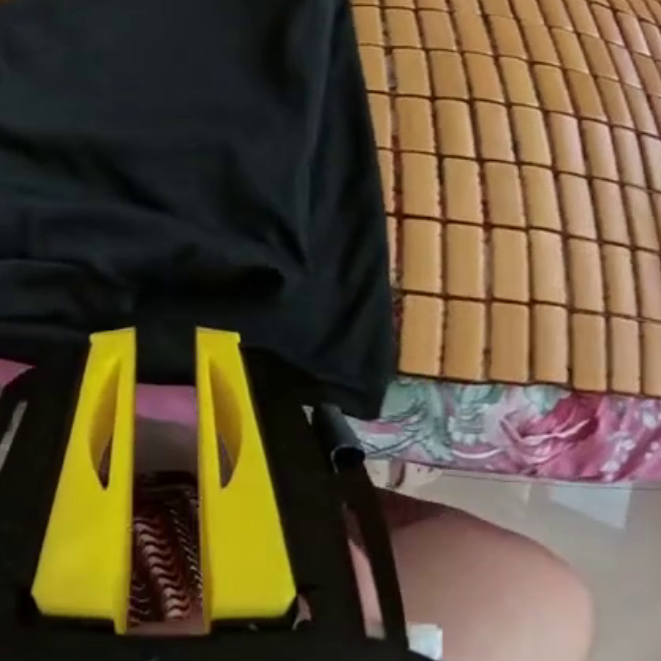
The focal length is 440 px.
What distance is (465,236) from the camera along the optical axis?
24.0 cm

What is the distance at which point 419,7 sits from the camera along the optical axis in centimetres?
27.0

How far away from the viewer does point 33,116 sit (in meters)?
0.24

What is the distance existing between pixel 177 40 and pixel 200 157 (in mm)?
105

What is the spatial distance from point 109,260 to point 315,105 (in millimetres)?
146

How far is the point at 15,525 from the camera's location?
54 mm

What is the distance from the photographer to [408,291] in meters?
0.23

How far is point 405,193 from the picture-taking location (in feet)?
0.80

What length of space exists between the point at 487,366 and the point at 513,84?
17.5 cm

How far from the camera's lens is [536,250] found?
0.24 metres

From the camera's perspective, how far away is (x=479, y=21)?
0.27 meters

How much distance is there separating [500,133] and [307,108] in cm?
11.6

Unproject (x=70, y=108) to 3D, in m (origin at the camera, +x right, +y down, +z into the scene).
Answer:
(-0.166, -0.157, 0.244)

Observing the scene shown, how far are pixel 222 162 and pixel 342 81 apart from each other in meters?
0.09

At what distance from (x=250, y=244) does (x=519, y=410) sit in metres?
0.17

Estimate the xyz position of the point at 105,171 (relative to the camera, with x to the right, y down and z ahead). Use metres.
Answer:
(-0.131, -0.100, 0.235)

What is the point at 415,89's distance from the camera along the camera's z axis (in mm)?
256

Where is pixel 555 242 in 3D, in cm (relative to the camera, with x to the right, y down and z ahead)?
(12.9, -4.7, 24.1)
